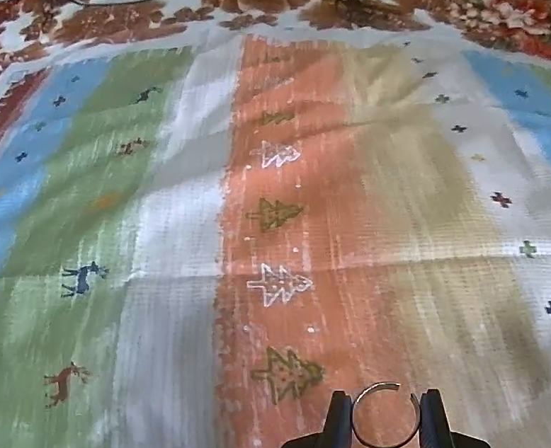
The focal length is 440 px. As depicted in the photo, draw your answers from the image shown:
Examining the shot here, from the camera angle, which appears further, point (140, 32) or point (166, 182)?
point (140, 32)

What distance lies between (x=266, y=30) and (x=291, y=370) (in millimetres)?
511

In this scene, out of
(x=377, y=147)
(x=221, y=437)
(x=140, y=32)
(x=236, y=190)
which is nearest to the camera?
(x=221, y=437)

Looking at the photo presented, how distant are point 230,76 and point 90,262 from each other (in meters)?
0.279

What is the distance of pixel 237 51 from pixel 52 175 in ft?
0.906

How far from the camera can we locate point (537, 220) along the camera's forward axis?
31.8 cm

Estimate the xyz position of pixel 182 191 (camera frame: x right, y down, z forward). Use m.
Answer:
(-0.076, -0.028, 0.350)

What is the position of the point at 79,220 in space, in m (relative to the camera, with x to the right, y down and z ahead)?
(-0.162, -0.009, 0.332)

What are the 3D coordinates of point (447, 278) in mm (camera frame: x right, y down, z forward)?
(118, 36, 282)

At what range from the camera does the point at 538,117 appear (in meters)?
0.454

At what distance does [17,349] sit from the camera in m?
0.251

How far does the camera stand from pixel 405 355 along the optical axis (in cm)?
24.3

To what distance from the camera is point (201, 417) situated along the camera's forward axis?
219 millimetres

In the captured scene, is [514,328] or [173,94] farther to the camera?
[173,94]

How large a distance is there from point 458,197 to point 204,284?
0.215 m

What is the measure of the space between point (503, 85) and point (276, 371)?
491 mm

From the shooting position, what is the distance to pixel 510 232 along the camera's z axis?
309 millimetres

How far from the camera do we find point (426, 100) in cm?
45.7

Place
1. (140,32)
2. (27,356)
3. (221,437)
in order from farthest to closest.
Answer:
1. (140,32)
2. (27,356)
3. (221,437)

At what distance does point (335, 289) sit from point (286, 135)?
17.9 cm

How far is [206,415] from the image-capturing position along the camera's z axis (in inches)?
8.68

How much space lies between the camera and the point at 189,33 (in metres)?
0.599

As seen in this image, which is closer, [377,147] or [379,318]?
[379,318]
